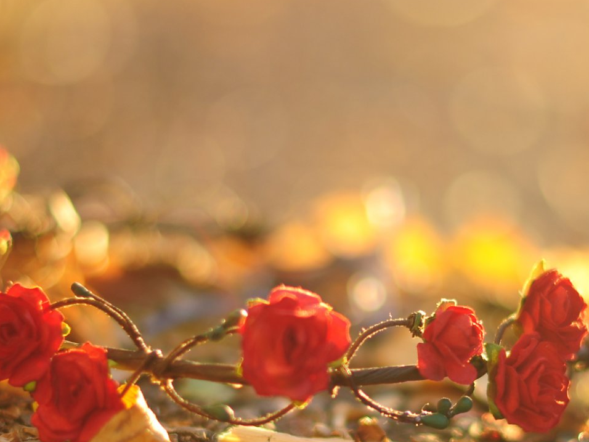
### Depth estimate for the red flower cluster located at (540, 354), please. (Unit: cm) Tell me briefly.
Looks like 31.1 cm.

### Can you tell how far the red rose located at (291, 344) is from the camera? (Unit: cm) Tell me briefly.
Somewhere near 28.1 cm.

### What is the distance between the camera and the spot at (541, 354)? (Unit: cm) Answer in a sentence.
It's roughly 31.0 cm from the lens.

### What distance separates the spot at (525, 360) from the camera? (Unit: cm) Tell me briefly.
Somewhere near 30.9 cm.

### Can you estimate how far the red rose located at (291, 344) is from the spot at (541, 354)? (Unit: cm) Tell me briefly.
Estimated: 6.2 cm.

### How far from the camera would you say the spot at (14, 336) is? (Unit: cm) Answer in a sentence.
It's about 29.4 cm away.

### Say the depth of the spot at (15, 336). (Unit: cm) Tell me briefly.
Close to 29.3 cm.

